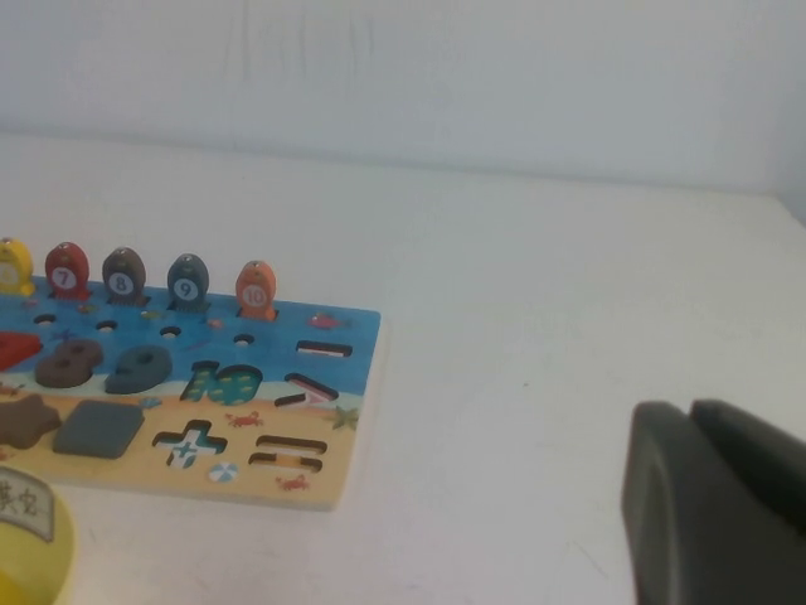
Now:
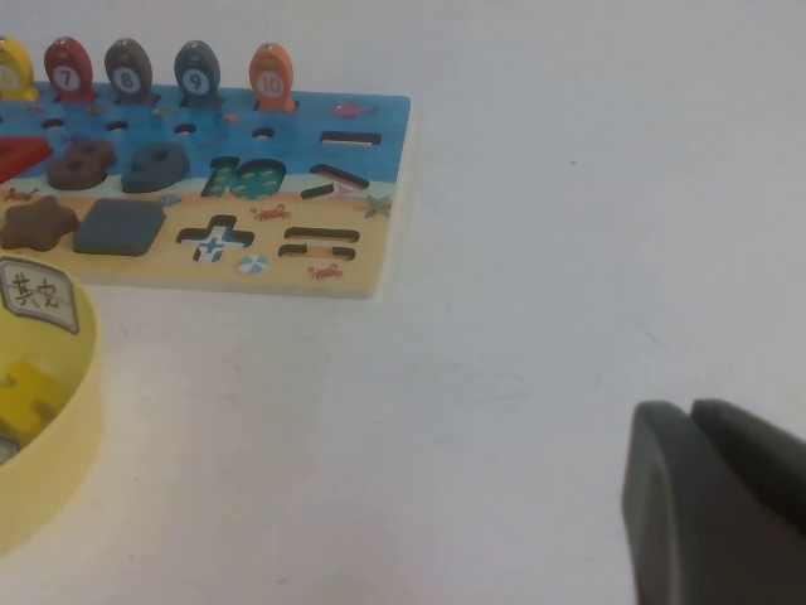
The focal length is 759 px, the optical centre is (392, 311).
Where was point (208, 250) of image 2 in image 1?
[181, 454]
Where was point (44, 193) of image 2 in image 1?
[30, 389]
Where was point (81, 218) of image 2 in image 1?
[63, 418]
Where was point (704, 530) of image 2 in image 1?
on the gripper
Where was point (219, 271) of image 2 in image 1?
[190, 477]
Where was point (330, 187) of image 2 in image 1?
[302, 396]
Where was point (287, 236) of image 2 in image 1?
[259, 444]
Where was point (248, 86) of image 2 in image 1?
[233, 294]
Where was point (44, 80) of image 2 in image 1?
[41, 275]
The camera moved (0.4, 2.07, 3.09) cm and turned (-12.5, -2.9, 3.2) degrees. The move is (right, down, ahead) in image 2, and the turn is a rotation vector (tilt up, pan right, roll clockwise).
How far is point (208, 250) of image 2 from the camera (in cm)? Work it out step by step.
In image 1: (181, 454)
Lens distortion: small
Without the rotation = (181, 454) rotated by (12.5, 2.9, -3.2) degrees = (229, 296)
Parallax in y = 296 - 250 = 46 px
Pixels from centre = 296 - 311 = -15 px
Depth = (focal length * move down - pixels from centre * move ahead) / parallax = (759 * 2.07 - (-15) * 3.09) / 46 = (1571.13 - (-46.35)) / 46 = 1617.48 / 46 = 35.2 cm
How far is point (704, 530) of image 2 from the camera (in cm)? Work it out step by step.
In image 1: it moves with the camera, so can't triangulate
Depth ~ 7.9 cm
